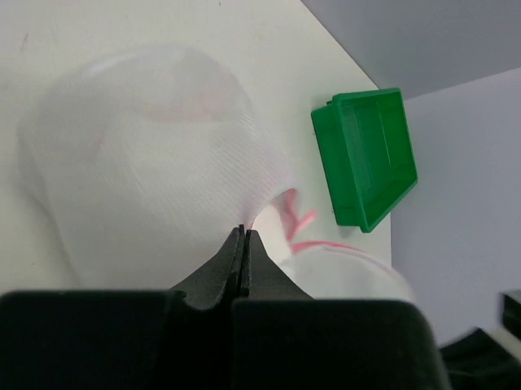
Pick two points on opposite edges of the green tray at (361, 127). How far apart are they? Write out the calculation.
Real size ≈ 24.4 cm
Opposite edges: (353, 92), (383, 218)
Size in the image = sqrt((383 - 353)^2 + (218 - 92)^2) = 130 px
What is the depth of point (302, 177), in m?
0.528
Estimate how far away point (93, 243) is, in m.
0.259
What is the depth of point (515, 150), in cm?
70.5
